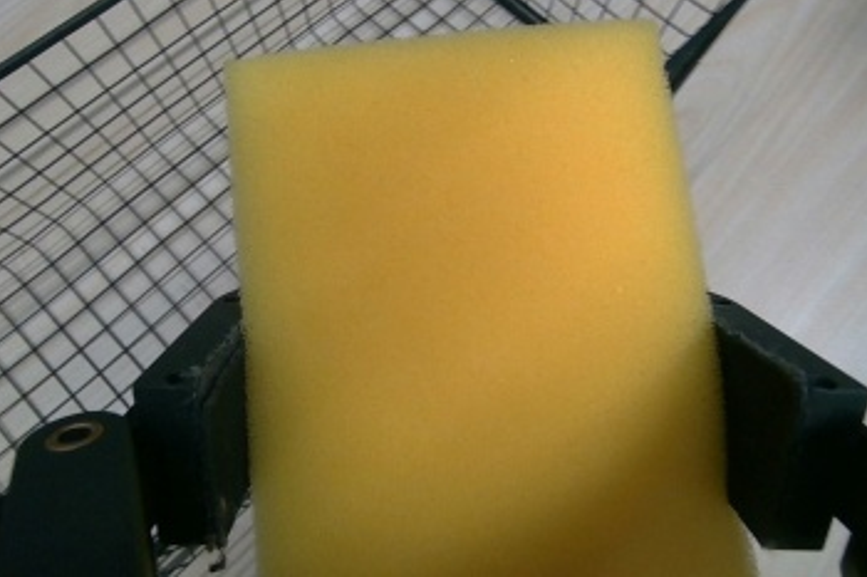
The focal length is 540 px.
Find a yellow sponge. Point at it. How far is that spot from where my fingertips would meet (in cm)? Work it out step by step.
Where the fingertips would meet: at (467, 315), depth ~ 11.4 cm
Yellow sponge: at (466, 305), depth ~ 7.7 cm
Ahead = object depth - fingertip depth = 7.7 - 11.4 = -3.7 cm
Right of the fingertips ~ -0.3 cm
Down from the fingertips ~ -0.4 cm
Straight-line distance = sqrt(ahead**2 + right**2 + down**2) = sqrt((-3.7)**2 + (-0.3)**2 + (-0.4)**2) = 3.7 cm
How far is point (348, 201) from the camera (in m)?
0.078
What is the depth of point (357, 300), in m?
0.077
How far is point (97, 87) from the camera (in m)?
0.249
